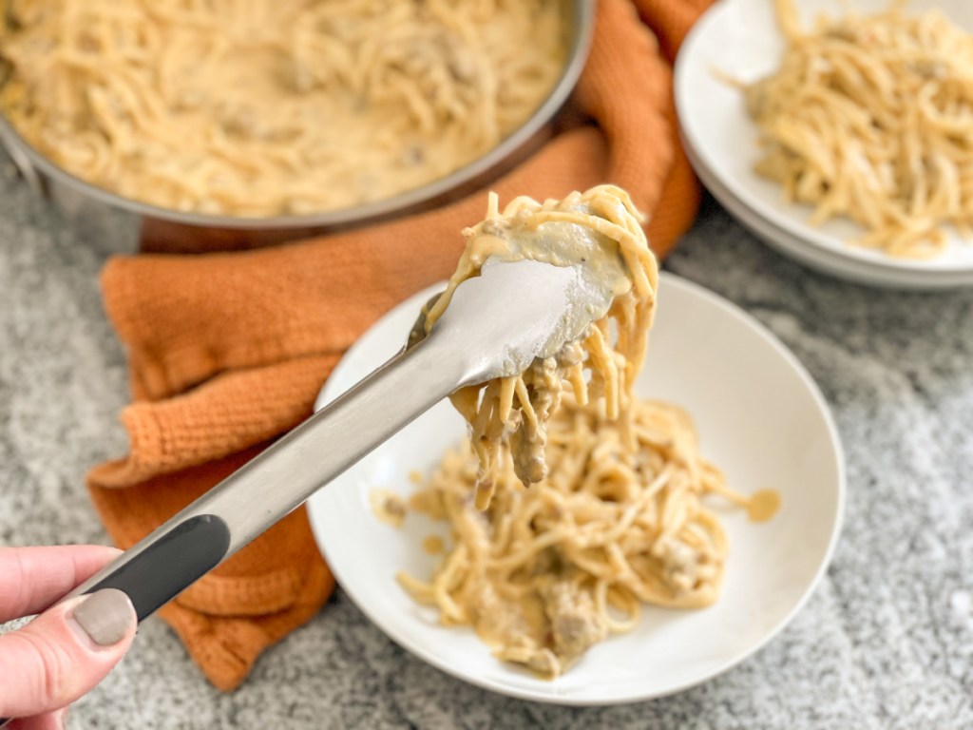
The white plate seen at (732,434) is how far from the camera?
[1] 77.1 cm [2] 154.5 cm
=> [1] 77.1 cm
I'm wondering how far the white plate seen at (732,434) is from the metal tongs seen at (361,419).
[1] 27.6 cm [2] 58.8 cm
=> [1] 27.6 cm
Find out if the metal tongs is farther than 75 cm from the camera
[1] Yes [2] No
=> [2] No
